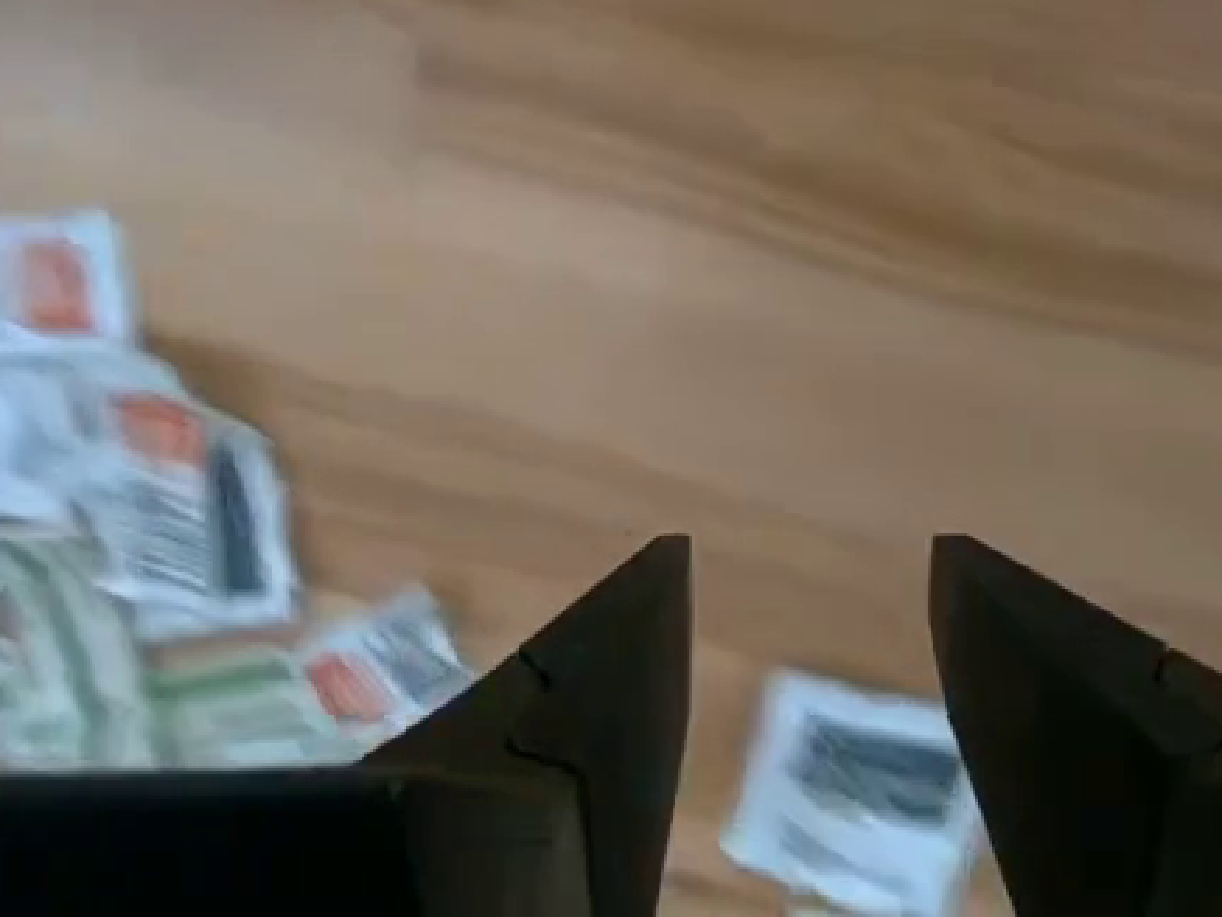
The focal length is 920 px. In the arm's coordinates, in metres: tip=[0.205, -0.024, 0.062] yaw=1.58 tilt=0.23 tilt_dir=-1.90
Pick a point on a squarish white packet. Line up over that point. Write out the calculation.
Squarish white packet: at (859, 778)
Going straight down, the gripper lands at: (877, 411)
Error right in the picture ~ 0.000 m
Error up in the picture ~ -0.081 m
Picture right, in the arm's axes = (cos(yaw), sin(yaw)) = (cos(1.58), sin(1.58)) = (-0.009, 1.000)
Picture up, in the arm's axes = (-sin(yaw), cos(yaw)) = (-1.000, -0.009)
Move = error right * picture right + error up * picture up = 0.000 * (-0.009, 1.000) + (-0.081) * (-1.000, -0.009) = (0.081, 0.001) m
New position = tip + move = (0.205, -0.024) + (0.081, 0.001) = (0.286, -0.023) m
Length of the move = sqrt(0.081**2 + 0.001**2) = 0.081 m
Lined up before moving (within 0.02 m)? 0.081 >= 0.02, so no
